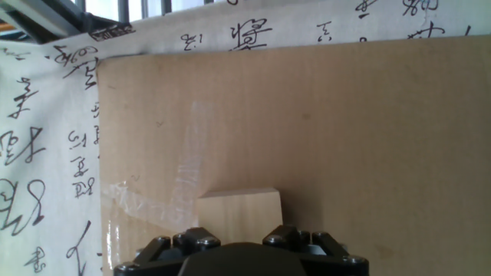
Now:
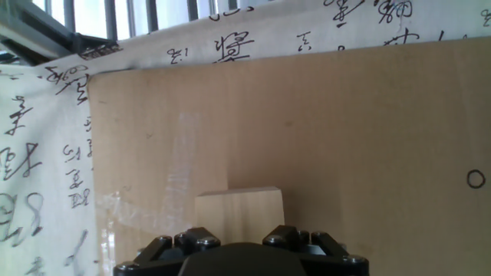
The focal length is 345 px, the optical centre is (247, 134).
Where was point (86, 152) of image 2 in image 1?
[92, 139]
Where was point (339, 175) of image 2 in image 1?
[357, 172]
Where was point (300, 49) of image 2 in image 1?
[320, 39]
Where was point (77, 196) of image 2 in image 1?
[81, 185]
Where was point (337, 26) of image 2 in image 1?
[360, 17]
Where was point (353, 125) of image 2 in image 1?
[373, 120]
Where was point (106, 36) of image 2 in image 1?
[117, 18]
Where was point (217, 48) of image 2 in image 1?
[233, 36]
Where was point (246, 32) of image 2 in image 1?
[264, 19]
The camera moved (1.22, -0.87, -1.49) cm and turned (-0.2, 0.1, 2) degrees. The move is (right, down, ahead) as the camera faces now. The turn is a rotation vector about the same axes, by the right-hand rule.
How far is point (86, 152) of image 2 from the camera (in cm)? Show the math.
In image 1: (92, 139)
Lens distortion: small
With the camera's turn undone = (92, 139) rotated by (0.2, -0.1, -2) degrees = (92, 143)
Disparity in y = 143 - 152 = -9 px, too small to triangulate
Estimated depth ≈ 32.0 cm
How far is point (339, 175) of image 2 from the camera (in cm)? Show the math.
In image 1: (357, 172)
Lens distortion: small
With the camera's turn undone = (357, 172) rotated by (0.2, -0.1, -2) degrees = (358, 167)
Disparity in x = 358 - 339 = 19 px
Pixels from centre = 358 - 247 = 111 px
Depth = (focal length * move right - pixels from centre * move ahead) / disparity = (345 * 1.22 - 111 * (-1.49)) / 19 = (420.9 - (-165.39)) / 19 = 586.29 / 19 = 30.9 cm
